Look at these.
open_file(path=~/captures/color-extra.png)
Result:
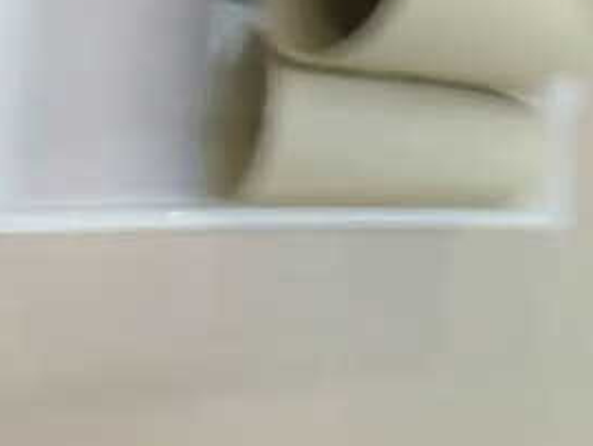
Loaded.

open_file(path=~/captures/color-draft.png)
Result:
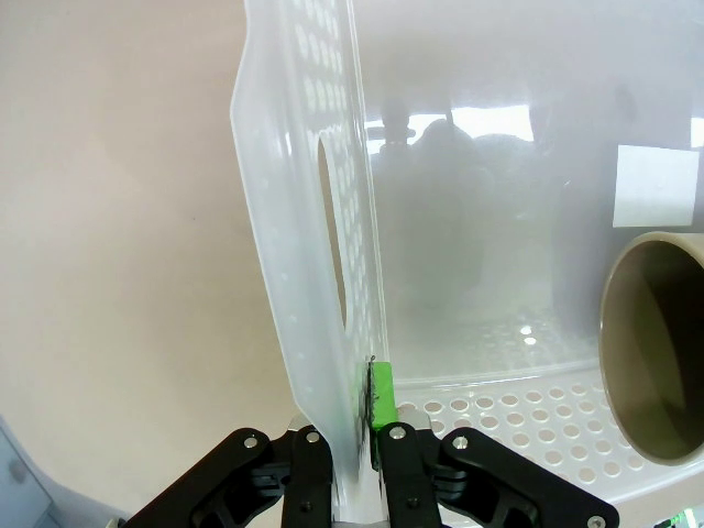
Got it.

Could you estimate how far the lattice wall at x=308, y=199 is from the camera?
8.2 cm.
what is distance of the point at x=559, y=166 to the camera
14.4 cm.
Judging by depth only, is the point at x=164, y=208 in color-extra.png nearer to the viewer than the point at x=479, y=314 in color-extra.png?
Yes.
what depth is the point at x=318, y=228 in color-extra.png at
43.4 cm.
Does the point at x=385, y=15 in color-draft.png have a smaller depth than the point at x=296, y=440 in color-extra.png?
Yes.
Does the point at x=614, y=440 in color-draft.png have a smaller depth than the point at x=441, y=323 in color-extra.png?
Yes.
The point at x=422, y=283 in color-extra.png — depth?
45.5 cm.
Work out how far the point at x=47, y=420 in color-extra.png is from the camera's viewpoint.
37.7 cm.
